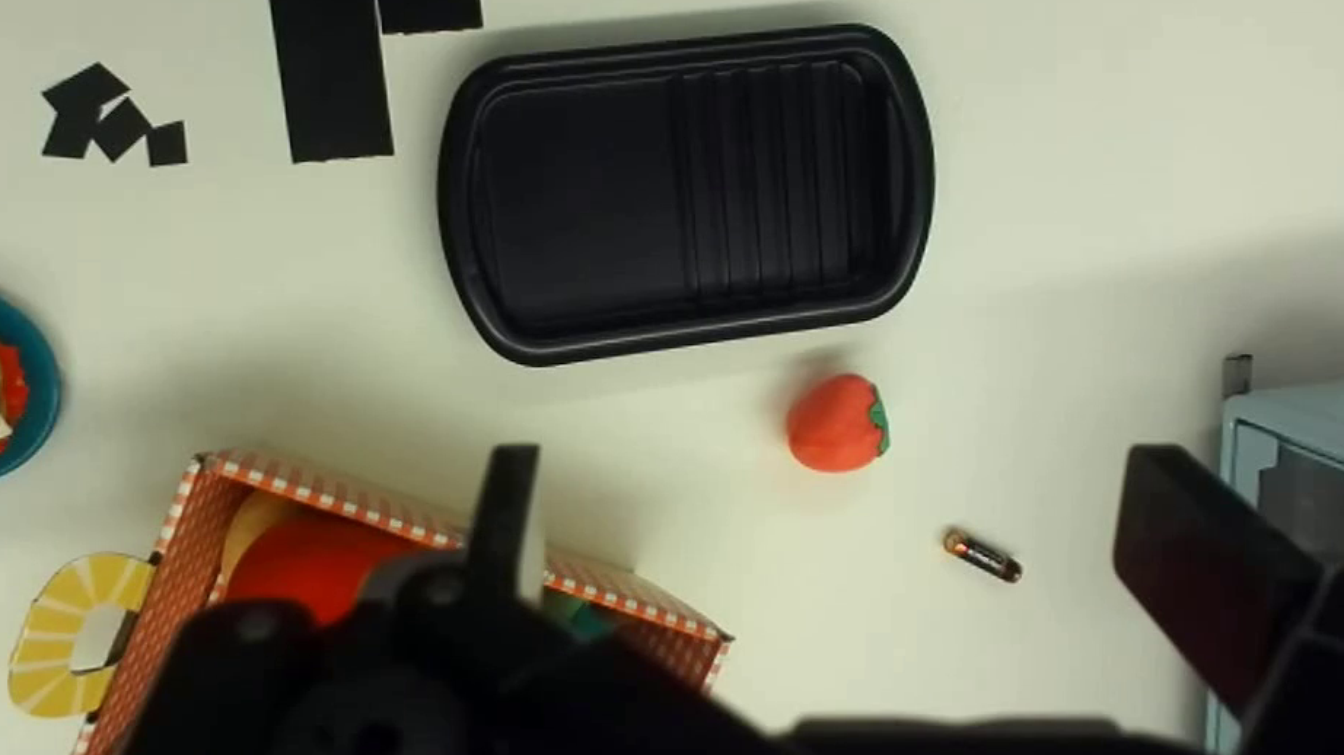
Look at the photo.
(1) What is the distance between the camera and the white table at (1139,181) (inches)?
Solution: 23.8
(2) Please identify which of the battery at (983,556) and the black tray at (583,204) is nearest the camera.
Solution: black tray
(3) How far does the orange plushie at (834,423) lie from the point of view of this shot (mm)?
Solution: 563
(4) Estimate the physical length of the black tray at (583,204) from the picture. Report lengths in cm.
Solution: 25.4
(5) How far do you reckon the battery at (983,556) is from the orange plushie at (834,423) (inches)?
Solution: 6.0
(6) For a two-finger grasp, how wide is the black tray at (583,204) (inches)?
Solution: 6.0
